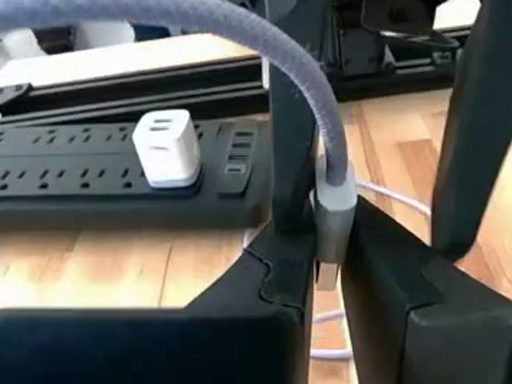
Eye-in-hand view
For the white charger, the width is 38 millimeters.
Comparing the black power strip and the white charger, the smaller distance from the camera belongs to the white charger.
